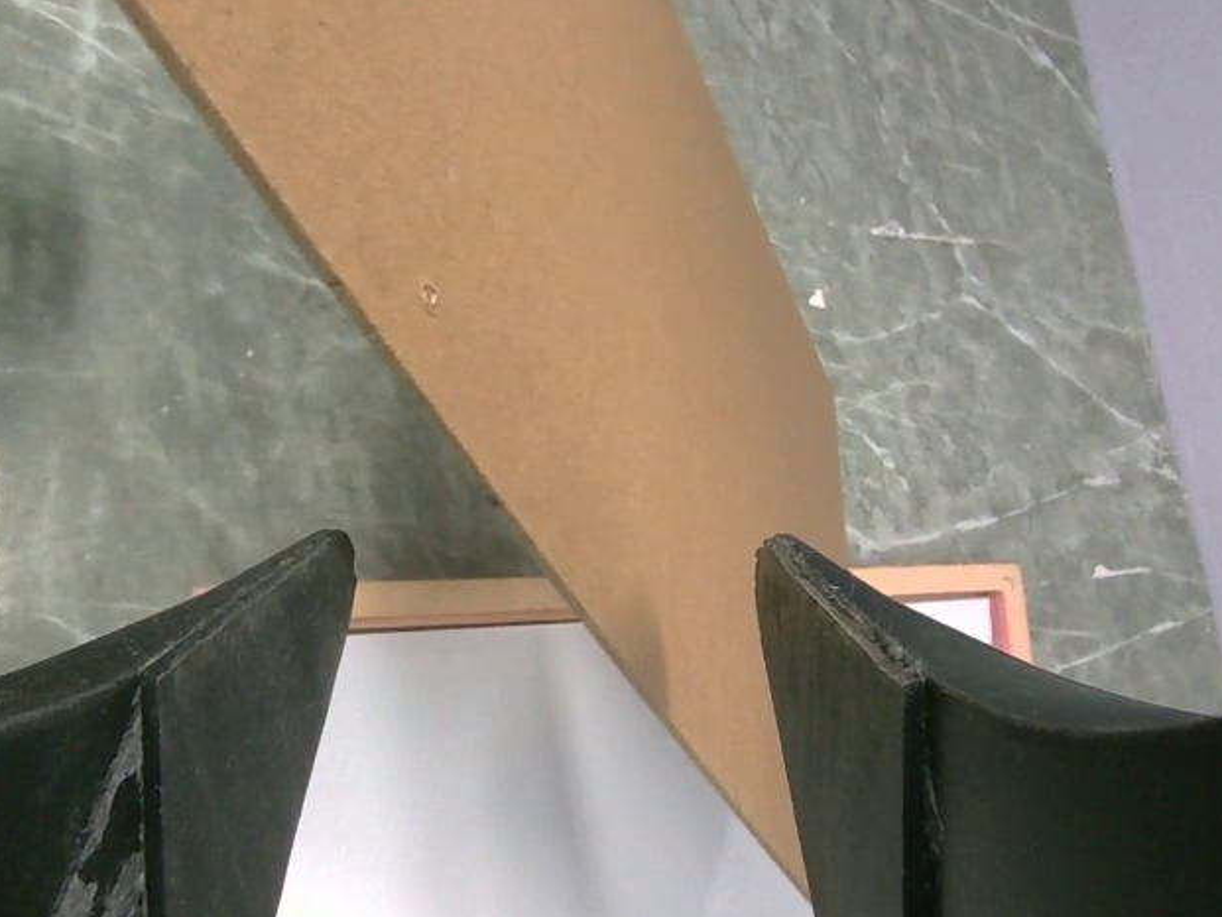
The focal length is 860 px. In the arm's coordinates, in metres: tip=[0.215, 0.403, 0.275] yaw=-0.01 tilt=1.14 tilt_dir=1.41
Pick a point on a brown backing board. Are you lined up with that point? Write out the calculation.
Brown backing board: pixel (469, 122)
Where the gripper would land if it went straight down: (553, 555)
Offset right in the picture ~ -0.022 m
Offset up in the picture ~ 0.068 m
Picture right, in the arm's axes = (cos(yaw), sin(yaw)) = (cos(-0.01), sin(-0.01)) = (1.000, -0.010)
Picture up, in the arm's axes = (-sin(yaw), cos(yaw)) = (0.010, 1.000)
Move = offset right * picture right + offset up * picture up = -0.022 * (1.000, -0.010) + 0.068 * (0.010, 1.000) = (-0.021, 0.068) m
New position = tip + move = (0.215, 0.403) + (-0.021, 0.068) = (0.194, 0.471) m
Length of the move = sqrt((-0.021)**2 + 0.068**2) = 0.071 m
Lined up (within 0.02 m)? 0.071 >= 0.02, so no
